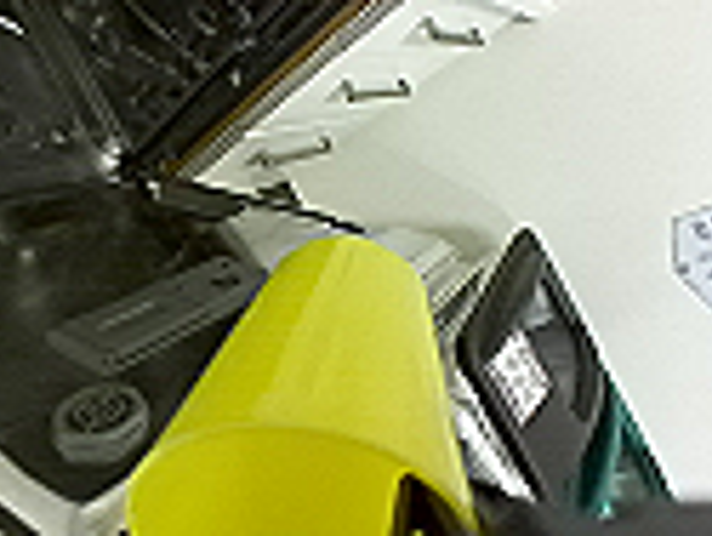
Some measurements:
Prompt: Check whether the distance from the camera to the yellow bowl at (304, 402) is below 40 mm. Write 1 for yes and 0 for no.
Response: 0

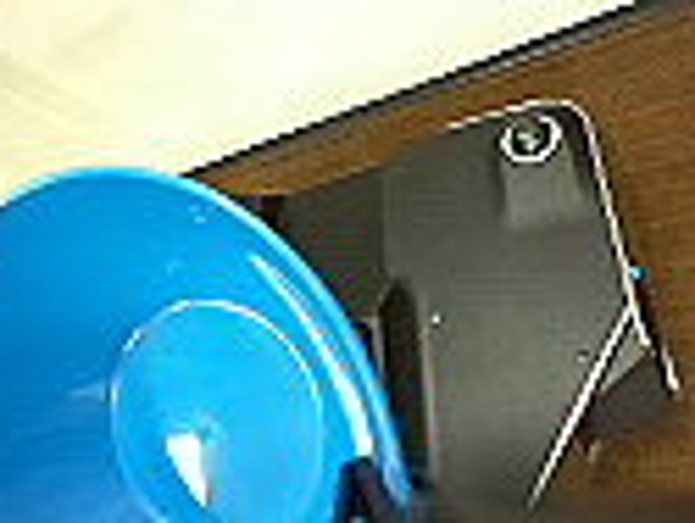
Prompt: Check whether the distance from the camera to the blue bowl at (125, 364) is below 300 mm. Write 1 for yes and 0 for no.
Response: 1

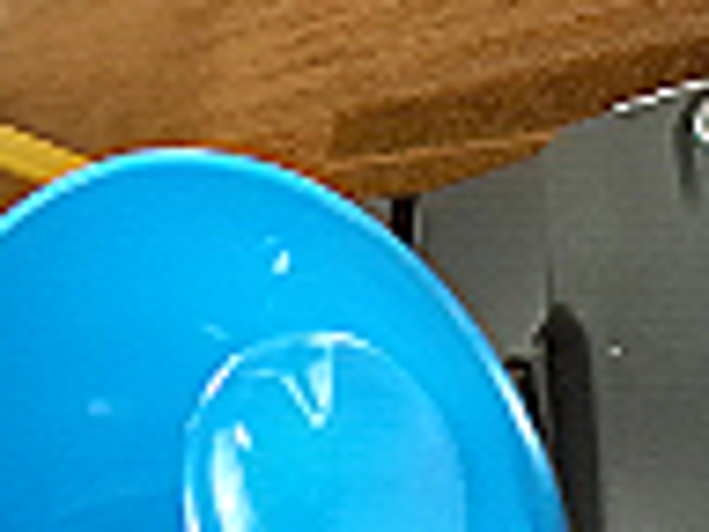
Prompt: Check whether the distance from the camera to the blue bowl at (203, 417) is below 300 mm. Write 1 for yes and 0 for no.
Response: 1

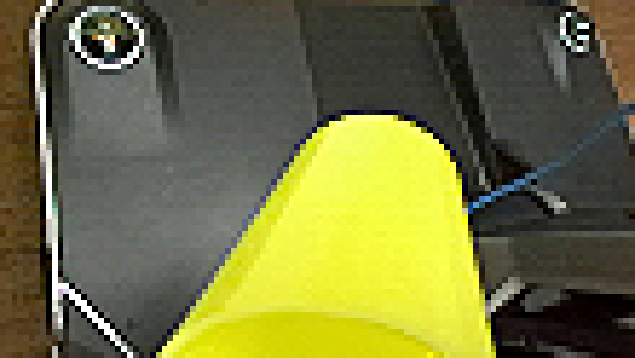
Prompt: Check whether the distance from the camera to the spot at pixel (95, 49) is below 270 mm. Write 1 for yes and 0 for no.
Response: 0

